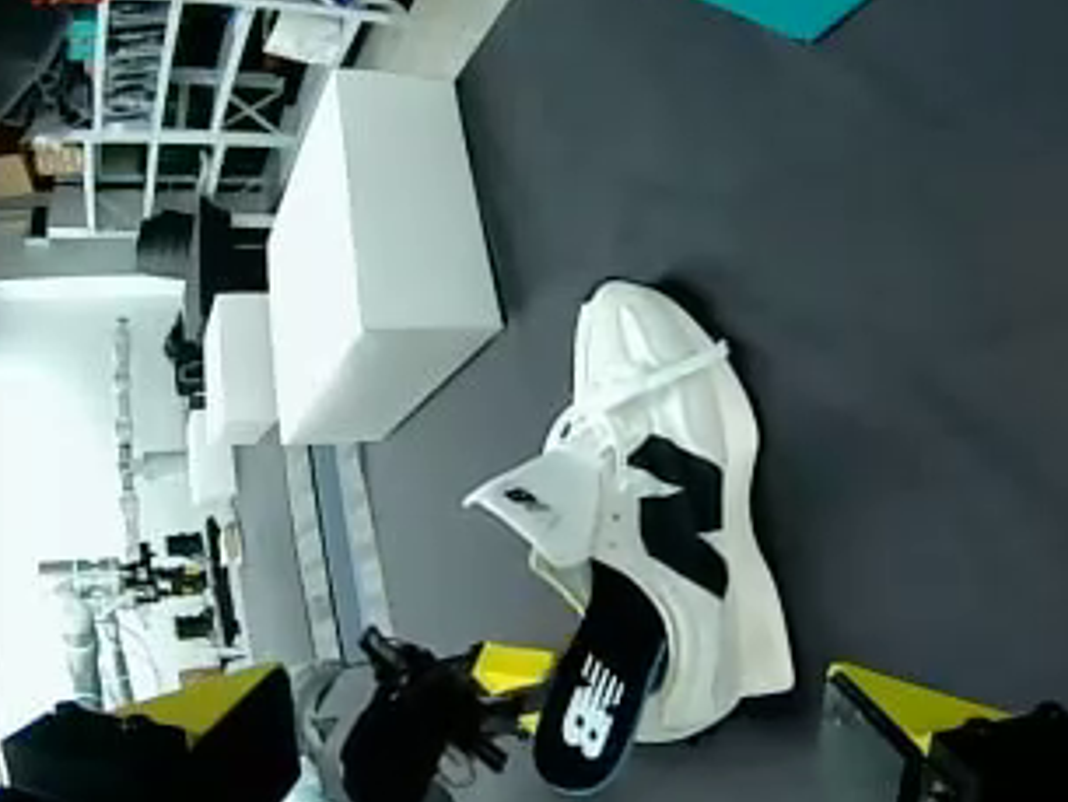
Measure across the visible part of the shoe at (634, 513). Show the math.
Actual size: about 22.2 cm
Edges: (575, 373), (721, 715)
Size in pixels = sqrt((721 - 575)^2 + (715 - 373)^2) = 372 px
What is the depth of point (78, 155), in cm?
371.8
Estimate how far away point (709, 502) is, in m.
0.413
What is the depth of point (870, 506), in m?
0.363
